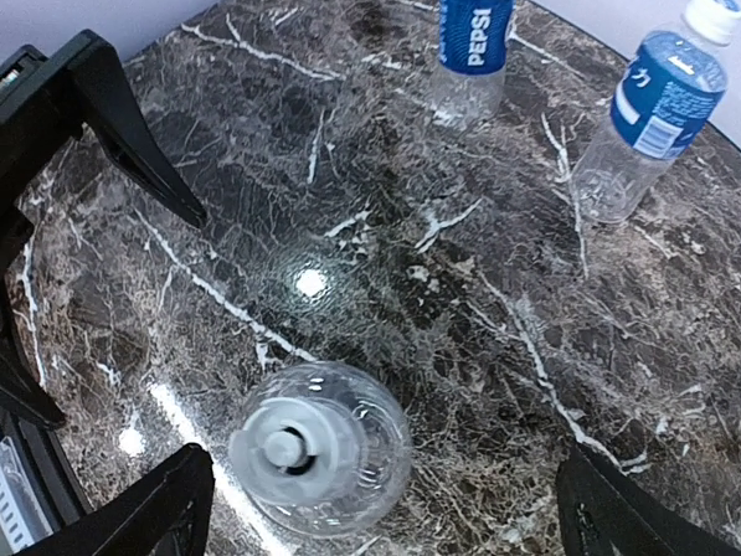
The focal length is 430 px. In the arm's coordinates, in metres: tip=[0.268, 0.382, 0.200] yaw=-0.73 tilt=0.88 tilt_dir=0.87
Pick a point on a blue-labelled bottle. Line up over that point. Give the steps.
Blue-labelled bottle: at (672, 87)
Spot straight below the gripper: (396, 456)
Error right in the picture ≈ 0.162 m
Error up in the picture ≈ 0.177 m
Picture right, in the arm's axes = (cos(yaw), sin(yaw)) = (cos(-0.73), sin(-0.73)) = (0.745, -0.667)
Picture up, in the arm's axes = (-sin(yaw), cos(yaw)) = (0.667, 0.745)
Move = error right × picture right + error up × picture up = 0.162 × (0.745, -0.667) + 0.177 × (0.667, 0.745) = (0.239, 0.024) m
New position = tip + move = (0.268, 0.382) + (0.239, 0.024) = (0.507, 0.406) m
Distance to move = √(0.239² + 0.024²) = 0.240 m
Already lined up (within 0.02 m)? 0.240 ≥ 0.02, so no
